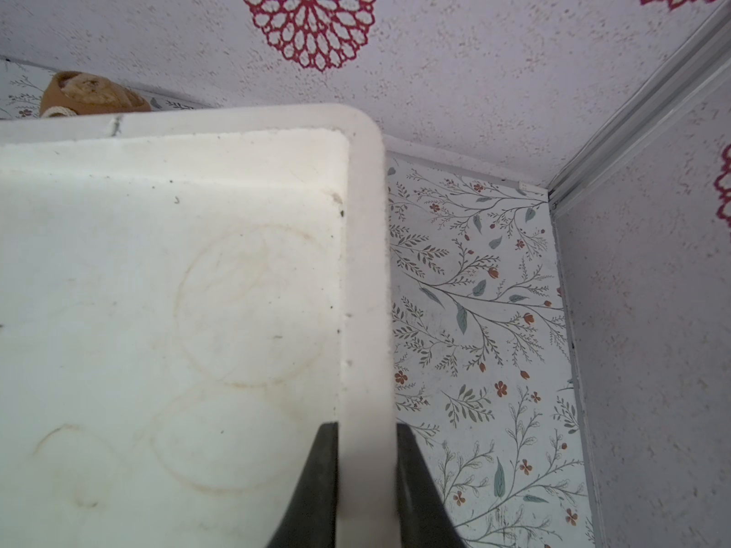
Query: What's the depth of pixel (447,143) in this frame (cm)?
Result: 52.2 centimeters
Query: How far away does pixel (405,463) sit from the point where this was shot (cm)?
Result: 7.5 centimeters
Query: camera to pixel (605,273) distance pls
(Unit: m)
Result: 0.451 meters
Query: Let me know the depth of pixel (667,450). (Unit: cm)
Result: 33.5 centimeters
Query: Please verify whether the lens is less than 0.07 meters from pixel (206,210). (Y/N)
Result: N
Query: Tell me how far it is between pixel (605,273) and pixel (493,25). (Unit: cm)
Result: 35.2 centimeters
